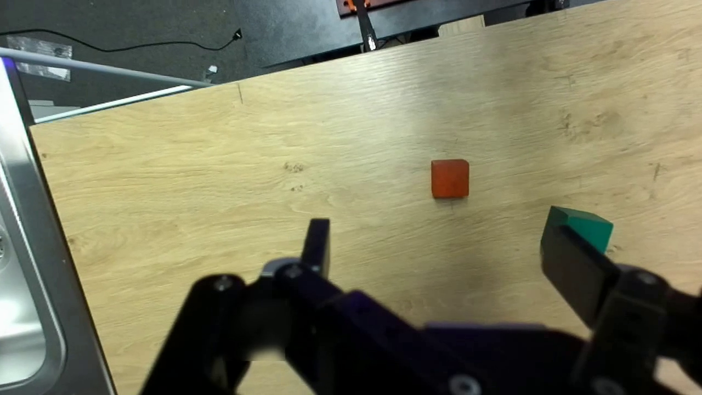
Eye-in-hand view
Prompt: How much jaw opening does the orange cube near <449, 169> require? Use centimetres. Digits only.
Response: 4.4

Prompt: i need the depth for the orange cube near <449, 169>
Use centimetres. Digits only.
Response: 48.5

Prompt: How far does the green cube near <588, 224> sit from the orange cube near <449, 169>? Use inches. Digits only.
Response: 6.4

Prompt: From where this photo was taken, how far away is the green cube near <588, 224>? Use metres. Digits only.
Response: 0.443

